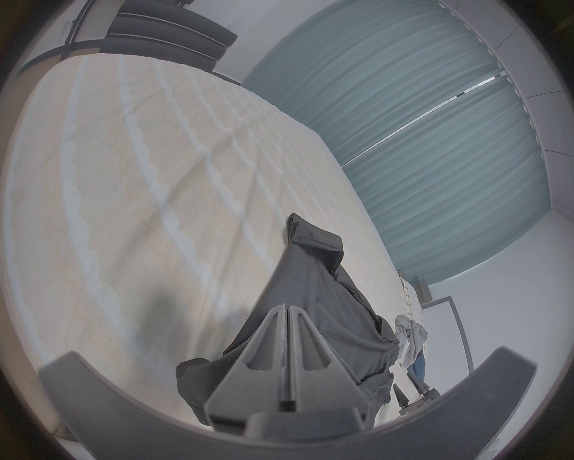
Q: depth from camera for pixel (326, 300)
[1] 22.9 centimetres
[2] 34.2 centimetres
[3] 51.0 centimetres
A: [1] 22.9 centimetres
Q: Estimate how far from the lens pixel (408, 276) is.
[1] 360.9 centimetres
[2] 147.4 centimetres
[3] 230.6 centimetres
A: [2] 147.4 centimetres
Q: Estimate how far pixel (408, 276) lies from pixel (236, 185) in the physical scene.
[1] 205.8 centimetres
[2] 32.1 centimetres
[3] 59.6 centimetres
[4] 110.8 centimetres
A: [1] 205.8 centimetres
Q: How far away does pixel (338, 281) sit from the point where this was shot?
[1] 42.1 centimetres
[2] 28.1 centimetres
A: [2] 28.1 centimetres
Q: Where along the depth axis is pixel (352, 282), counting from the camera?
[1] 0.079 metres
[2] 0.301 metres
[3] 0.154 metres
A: [2] 0.301 metres
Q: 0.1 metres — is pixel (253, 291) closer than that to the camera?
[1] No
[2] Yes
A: [1] No
